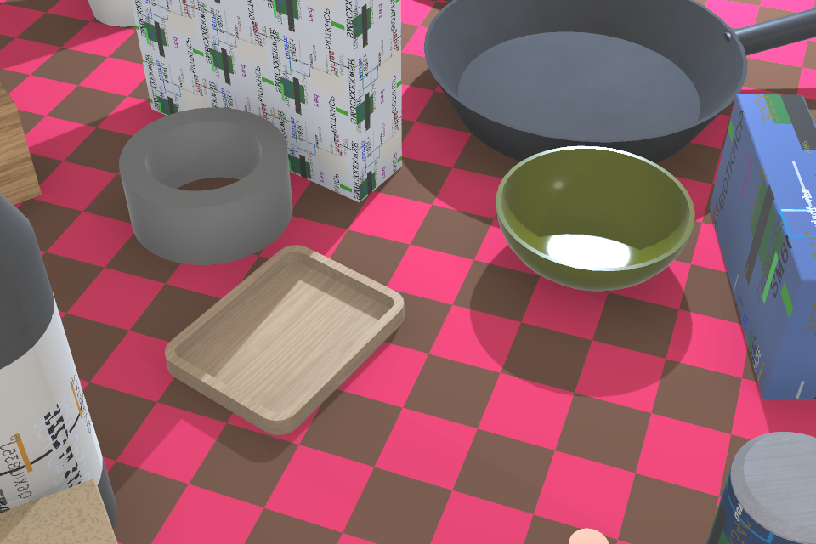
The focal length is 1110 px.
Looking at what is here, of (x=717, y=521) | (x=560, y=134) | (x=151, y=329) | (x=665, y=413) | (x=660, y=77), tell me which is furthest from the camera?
(x=660, y=77)

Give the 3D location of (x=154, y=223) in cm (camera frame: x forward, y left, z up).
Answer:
(70.4, 16.2, 3.1)

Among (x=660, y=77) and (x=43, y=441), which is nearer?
(x=43, y=441)

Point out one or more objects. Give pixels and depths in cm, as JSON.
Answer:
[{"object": "bowl", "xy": [594, 217], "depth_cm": 74.6}, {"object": "pan", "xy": [594, 70], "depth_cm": 88.0}]

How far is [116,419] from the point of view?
623mm

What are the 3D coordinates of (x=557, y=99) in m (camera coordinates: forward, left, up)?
(0.851, -0.115, 0.133)

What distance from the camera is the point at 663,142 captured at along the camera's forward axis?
758 mm

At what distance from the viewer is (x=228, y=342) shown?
663 mm

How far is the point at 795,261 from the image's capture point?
581 mm

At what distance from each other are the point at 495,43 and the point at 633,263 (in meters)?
0.277

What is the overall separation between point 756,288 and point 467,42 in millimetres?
347

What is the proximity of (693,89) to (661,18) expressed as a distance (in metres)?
0.075

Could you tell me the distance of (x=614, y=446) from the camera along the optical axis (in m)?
0.609

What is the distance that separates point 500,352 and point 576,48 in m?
0.347

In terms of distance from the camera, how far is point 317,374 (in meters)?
0.644

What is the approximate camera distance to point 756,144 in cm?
65.6

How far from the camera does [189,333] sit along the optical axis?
0.655 metres

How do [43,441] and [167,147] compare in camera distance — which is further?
[167,147]
